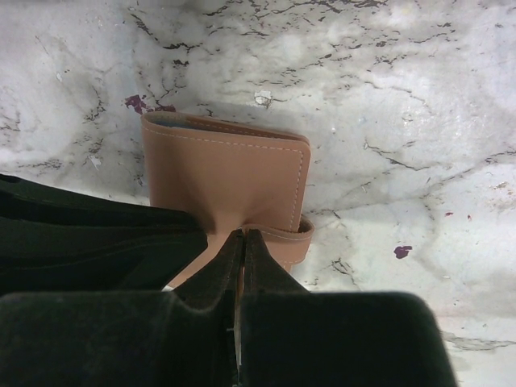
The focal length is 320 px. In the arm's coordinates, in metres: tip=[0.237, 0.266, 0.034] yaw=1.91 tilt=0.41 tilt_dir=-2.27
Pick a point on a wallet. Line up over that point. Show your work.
Wallet: pixel (234, 175)
Spot straight below the gripper: (258, 211)
Gap right in the picture ≈ -0.006 m
Gap up in the picture ≈ 0.030 m
Picture right, in the arm's axes = (cos(yaw), sin(yaw)) = (cos(1.91), sin(1.91)) = (-0.333, 0.943)
Picture up, in the arm's axes = (-sin(yaw), cos(yaw)) = (-0.943, -0.333)
Move = gap right × picture right + gap up × picture up = -0.006 × (-0.333, 0.943) + 0.030 × (-0.943, -0.333) = (-0.026, -0.016) m
Goal = tip + move = (0.237, 0.266) + (-0.026, -0.016) = (0.211, 0.250) m
Length of the move = √((-0.026)² + (-0.016)²) = 0.031 m
Lined up before moving (within 0.02 m)? 0.031 ≥ 0.02, so no
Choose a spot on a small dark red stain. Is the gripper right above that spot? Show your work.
Small dark red stain: pixel (401, 250)
Spot straight below the gripper: (258, 211)
Gap right in the picture ≈ 0.076 m
Gap up in the picture ≈ -0.017 m
Picture right, in the arm's axes = (cos(yaw), sin(yaw)) = (cos(1.91), sin(1.91)) = (-0.333, 0.943)
Picture up, in the arm's axes = (-sin(yaw), cos(yaw)) = (-0.943, -0.333)
Move = gap right × picture right + gap up × picture up = 0.076 × (-0.333, 0.943) + (-0.017) × (-0.943, -0.333) = (-0.009, 0.077) m
Goal = tip + move = (0.237, 0.266) + (-0.009, 0.077) = (0.228, 0.343) m
Length of the move = √((-0.009)² + 0.077²) = 0.078 m
Lined up (within 0.02 m)? 0.078 ≥ 0.02, so no
